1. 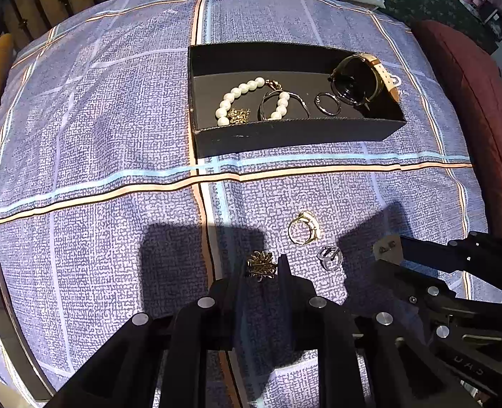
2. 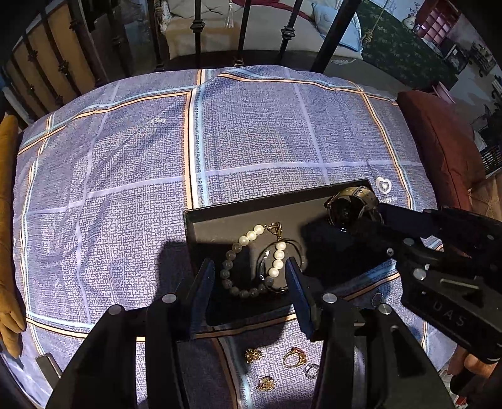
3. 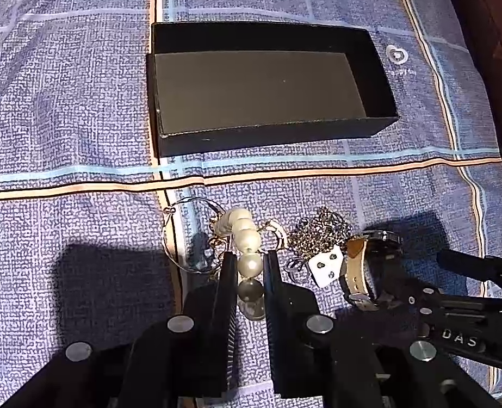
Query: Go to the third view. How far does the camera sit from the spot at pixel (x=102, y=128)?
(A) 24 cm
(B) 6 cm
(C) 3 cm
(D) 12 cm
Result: A
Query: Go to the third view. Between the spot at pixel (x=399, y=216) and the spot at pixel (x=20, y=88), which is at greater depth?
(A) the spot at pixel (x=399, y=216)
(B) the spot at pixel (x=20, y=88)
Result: A
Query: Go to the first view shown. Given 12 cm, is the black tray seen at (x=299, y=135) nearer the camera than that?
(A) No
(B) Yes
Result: A
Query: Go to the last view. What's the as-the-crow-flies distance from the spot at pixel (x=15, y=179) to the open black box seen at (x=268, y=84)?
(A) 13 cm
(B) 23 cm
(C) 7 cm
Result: B
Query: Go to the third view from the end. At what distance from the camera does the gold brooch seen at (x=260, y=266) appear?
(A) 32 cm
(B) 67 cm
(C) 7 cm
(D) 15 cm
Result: D
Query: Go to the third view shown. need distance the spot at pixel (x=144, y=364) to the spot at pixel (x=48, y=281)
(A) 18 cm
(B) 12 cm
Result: A
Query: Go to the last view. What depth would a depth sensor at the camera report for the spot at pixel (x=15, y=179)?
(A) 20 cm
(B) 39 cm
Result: A
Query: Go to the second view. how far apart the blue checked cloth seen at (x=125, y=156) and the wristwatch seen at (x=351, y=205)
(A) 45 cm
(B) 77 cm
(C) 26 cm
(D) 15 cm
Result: C
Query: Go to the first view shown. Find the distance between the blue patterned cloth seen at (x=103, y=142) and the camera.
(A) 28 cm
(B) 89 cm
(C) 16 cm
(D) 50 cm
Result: C
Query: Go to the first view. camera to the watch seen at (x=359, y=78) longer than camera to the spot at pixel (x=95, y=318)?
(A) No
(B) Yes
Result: B
